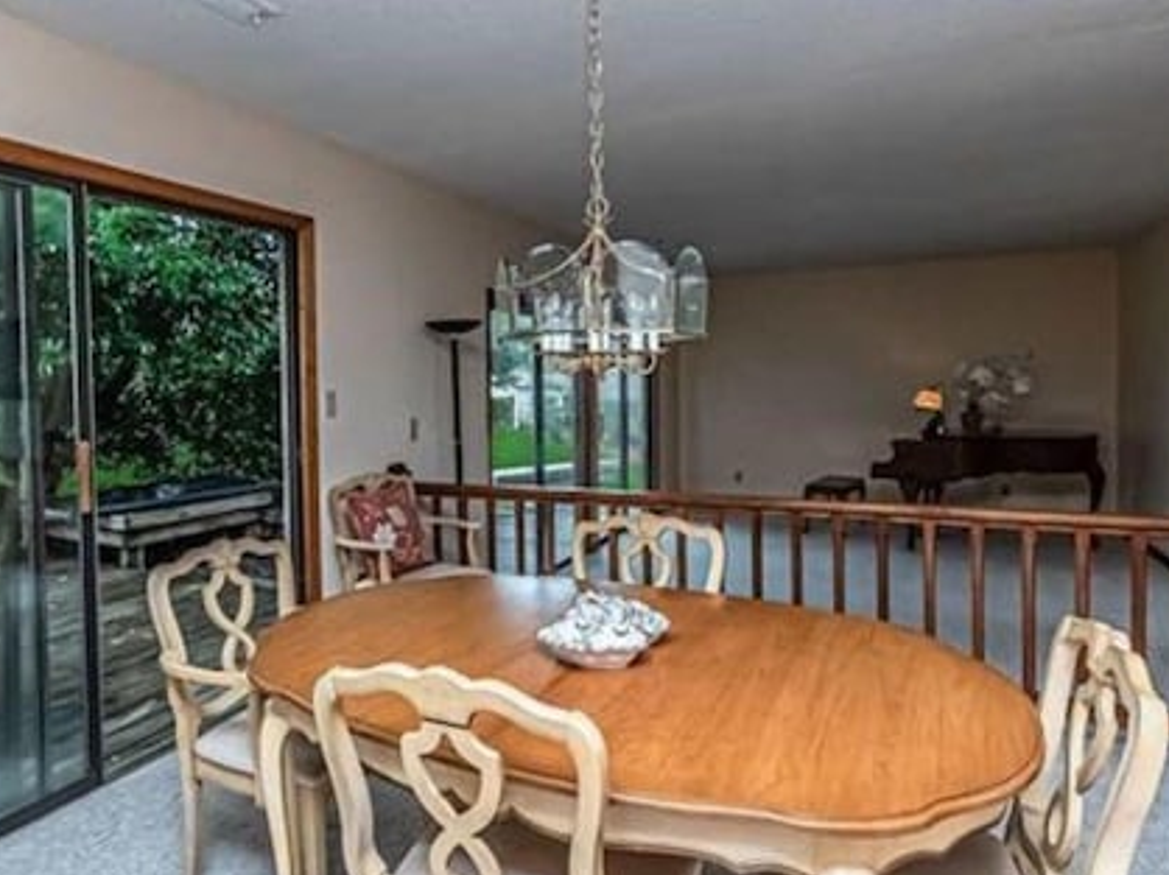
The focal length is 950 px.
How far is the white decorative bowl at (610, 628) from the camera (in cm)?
202.0
